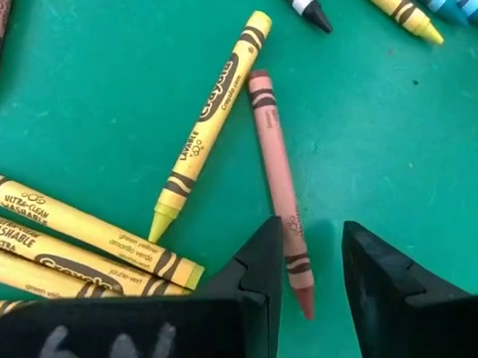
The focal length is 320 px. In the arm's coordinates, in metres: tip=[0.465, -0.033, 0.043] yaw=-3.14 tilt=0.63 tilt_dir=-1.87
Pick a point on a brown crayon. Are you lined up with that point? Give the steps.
Brown crayon: at (279, 179)
Going straight down, the gripper lands at: (308, 235)
Offset right in the image ≈ -0.012 m
Offset up in the image ≈ 0.019 m
Image right, in the arm's axes = (cos(yaw), sin(yaw)) = (cos(-3.14), sin(-3.14)) = (-1.000, -0.002)
Image up, in the arm's axes = (-sin(yaw), cos(yaw)) = (0.002, -1.000)
Move = offset right × image right + offset up × image up = -0.012 × (-1.000, -0.002) + 0.019 × (0.002, -1.000) = (0.012, -0.019) m
Target = tip + move = (0.465, -0.033) + (0.012, -0.019) = (0.477, -0.052) m
Distance to move = √(0.012² + (-0.019)²) = 0.022 m
Lined up (within 0.02 m)? 0.022 ≥ 0.02, so no
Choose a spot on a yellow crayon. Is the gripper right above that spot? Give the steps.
Yellow crayon: at (208, 117)
Going straight down, the gripper lands at: (308, 235)
Offset right in the image ≈ -0.038 m
Offset up in the image ≈ 0.039 m
Image right, in the arm's axes = (cos(yaw), sin(yaw)) = (cos(-3.14), sin(-3.14)) = (-1.000, -0.002)
Image up, in the arm's axes = (-sin(yaw), cos(yaw)) = (0.002, -1.000)
Move = offset right × image right + offset up × image up = -0.038 × (-1.000, -0.002) + 0.039 × (0.002, -1.000) = (0.038, -0.039) m
Target = tip + move = (0.465, -0.033) + (0.038, -0.039) = (0.503, -0.072) m
Distance to move = √(0.038² + (-0.039)²) = 0.054 m
Lined up (within 0.02 m)? 0.054 ≥ 0.02, so no
